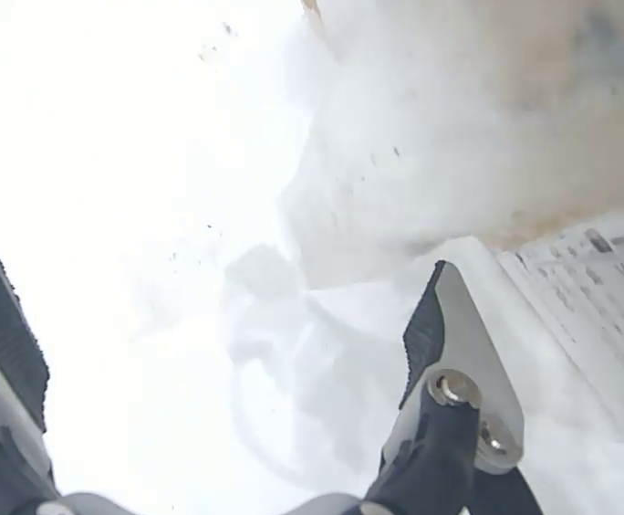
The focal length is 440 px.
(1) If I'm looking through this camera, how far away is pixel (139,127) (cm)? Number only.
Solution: 22.7
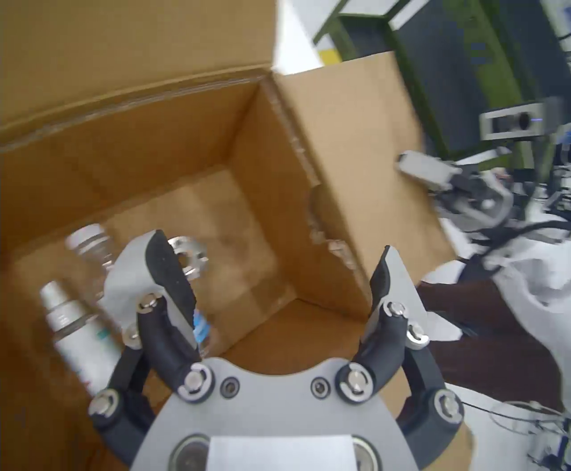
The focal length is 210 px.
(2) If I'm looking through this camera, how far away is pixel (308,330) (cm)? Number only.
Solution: 23.9
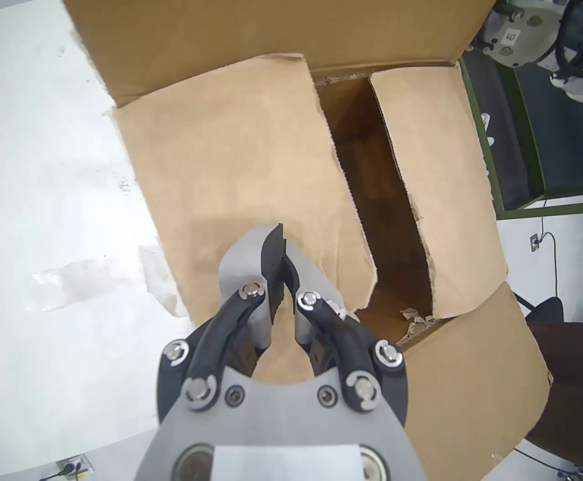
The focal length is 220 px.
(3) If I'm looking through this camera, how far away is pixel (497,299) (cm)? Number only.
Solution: 21.3
